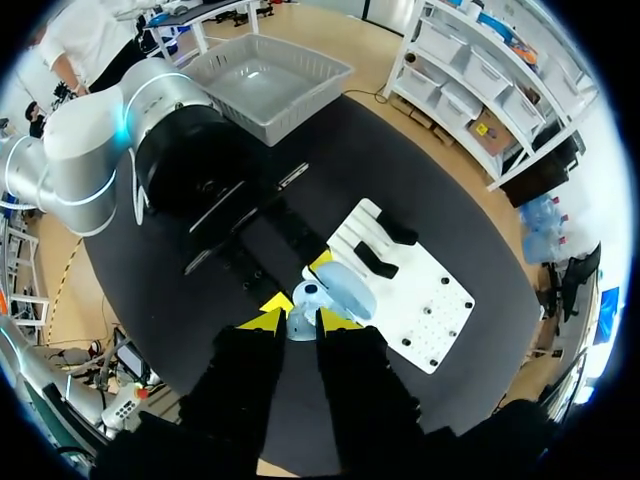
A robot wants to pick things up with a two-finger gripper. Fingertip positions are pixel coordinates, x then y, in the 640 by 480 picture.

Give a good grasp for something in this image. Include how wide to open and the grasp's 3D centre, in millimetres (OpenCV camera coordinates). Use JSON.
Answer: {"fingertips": [[371, 214], [410, 248]], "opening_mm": 82, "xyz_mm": [129, -3, 307]}

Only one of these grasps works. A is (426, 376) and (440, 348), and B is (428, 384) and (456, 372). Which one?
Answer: A

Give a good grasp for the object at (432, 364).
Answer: [[428, 372], [437, 353]]

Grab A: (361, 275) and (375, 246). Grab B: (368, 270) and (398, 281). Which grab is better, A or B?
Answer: A

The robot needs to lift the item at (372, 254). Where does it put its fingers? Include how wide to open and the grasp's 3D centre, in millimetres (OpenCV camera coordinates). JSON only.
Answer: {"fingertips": [[362, 273], [378, 250]], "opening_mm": 42, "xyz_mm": [91, 41, 293]}

